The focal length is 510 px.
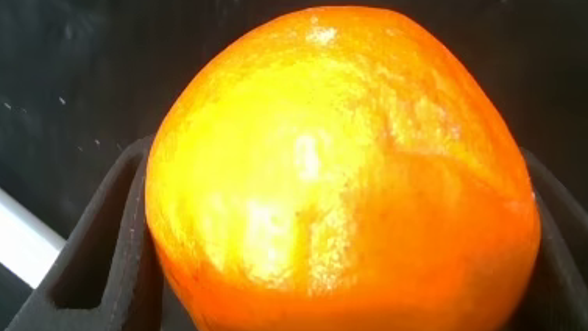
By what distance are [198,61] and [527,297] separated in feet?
0.360

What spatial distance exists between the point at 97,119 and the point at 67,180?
2.3cm

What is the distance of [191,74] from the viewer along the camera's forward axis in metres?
0.155

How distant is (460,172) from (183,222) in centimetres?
4.4

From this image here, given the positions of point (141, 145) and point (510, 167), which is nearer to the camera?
point (510, 167)

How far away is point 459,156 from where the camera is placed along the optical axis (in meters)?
0.078

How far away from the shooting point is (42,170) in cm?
16.4

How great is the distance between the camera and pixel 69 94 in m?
0.158

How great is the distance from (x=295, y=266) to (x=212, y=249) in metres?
0.014

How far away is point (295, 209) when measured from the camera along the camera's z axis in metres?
0.072

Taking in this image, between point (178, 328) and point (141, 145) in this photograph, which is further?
point (178, 328)

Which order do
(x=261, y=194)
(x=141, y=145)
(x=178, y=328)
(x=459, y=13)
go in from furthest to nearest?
(x=178, y=328) > (x=459, y=13) > (x=141, y=145) > (x=261, y=194)

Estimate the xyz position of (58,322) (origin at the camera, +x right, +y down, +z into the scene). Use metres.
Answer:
(-0.035, 0.023, 0.074)

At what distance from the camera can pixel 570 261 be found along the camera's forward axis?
0.084 metres

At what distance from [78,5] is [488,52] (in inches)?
4.83

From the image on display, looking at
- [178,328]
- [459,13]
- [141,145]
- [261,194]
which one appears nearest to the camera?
[261,194]

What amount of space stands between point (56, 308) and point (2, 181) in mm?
108

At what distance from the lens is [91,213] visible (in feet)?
0.310

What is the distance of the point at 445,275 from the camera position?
74mm

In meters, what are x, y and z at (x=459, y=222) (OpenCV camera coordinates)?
(0.025, 0.009, 0.075)

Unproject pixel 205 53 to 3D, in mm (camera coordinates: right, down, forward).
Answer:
(-27, -34, 153)

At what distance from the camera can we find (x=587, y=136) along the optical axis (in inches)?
5.86

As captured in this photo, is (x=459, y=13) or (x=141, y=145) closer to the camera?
(x=141, y=145)
